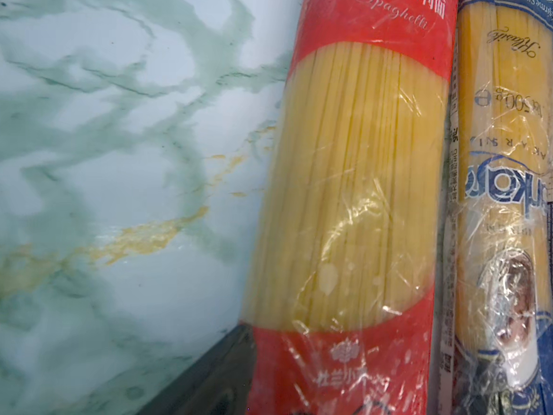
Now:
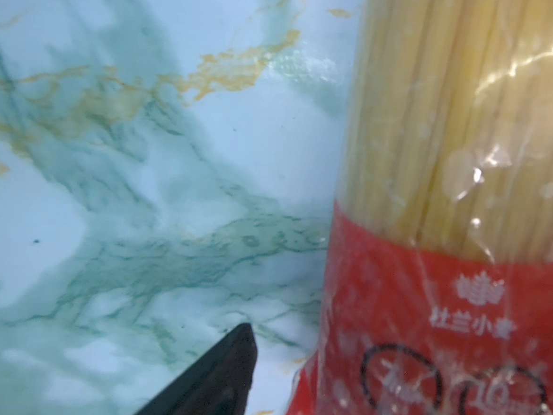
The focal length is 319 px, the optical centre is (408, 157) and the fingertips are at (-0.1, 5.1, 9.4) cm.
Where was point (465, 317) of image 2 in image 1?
[339, 373]
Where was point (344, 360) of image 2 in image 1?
out of view
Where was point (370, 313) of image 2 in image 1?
[272, 396]
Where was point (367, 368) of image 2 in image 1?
out of view
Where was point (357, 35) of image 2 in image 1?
[258, 207]
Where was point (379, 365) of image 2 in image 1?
out of view
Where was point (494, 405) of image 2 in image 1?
out of view
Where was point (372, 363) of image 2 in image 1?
out of view
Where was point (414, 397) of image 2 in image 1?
out of view
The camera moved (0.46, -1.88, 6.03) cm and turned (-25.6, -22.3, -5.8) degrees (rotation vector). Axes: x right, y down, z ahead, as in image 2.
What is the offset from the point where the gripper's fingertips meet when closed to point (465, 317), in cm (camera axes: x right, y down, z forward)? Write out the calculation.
In image 1: (339, 373)
Lens distortion: small
Without the rotation = (339, 373) rotated by (25.6, 22.3, 5.8) degrees = (456, 202)
Shift in y = 202 - 317 = -115 px
Pixels from centre = 202 - 157 = 45 px
Depth = (focal length × move down - pixels from centre × move ahead) / shift = (319 × (-1.88) - 45 × 6.03) / (-115) = (-599.72 - 271.35) / (-115) = -871.07 / (-115) = 7.6 cm
Right of the camera ≈ 1.3 cm
Down from the camera ≈ 3.6 cm
From the fingertips = (right, down, depth) - fingertips = (1.3, 3.6, 7.6) - (-0.1, 5.1, 9.4) = (1.4, -1.5, -1.8) cm
Would closing now pinch that exact spot? no
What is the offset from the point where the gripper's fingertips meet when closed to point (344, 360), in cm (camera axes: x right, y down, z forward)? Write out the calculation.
In image 1: out of view, so can't triangulate
Depth ≈ 8.0 cm
Right of the camera ≈ -1.6 cm
Down from the camera ≈ 4.8 cm
From the fingertips = (right, down, depth) - fingertips = (-1.6, 4.8, 8.0) - (-0.1, 5.1, 9.4) = (-1.5, -0.3, -1.4) cm
Would closing now pinch that exact spot? yes
